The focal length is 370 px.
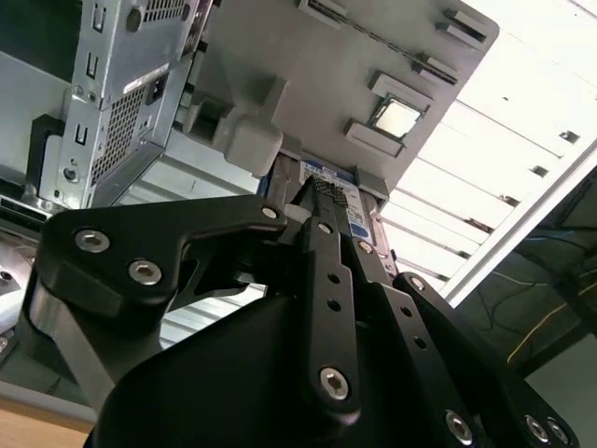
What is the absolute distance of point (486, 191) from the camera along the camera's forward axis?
1.286 ft

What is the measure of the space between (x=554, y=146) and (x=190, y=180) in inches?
14.59

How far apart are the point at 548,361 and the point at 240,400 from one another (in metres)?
2.140

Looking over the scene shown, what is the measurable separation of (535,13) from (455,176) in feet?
0.501

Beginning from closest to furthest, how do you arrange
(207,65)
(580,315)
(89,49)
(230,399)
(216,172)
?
(230,399)
(89,49)
(207,65)
(216,172)
(580,315)

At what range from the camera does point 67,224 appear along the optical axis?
0.239 ft

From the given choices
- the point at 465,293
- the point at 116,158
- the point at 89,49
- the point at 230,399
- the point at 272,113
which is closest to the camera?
the point at 230,399

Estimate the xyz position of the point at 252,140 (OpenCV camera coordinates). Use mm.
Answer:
(-26, -48, 217)

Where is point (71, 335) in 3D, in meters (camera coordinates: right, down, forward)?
(-0.042, 0.021, 0.069)

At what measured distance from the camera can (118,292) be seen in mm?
65

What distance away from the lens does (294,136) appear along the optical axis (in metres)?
0.358

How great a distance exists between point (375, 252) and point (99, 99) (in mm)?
152

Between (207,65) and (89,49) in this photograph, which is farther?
(207,65)

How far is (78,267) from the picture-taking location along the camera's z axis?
66mm

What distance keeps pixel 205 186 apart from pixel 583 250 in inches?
60.97

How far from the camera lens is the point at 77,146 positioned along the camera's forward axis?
0.642 ft

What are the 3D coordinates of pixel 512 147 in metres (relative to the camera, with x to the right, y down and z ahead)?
(0.214, -0.074, 0.364)

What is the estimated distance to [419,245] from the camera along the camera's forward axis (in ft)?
1.414

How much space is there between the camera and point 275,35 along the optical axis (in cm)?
31.2

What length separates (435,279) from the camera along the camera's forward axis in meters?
0.455

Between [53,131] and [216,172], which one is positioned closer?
[53,131]

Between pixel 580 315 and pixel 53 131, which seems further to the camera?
pixel 580 315

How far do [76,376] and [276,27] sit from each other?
0.308 metres
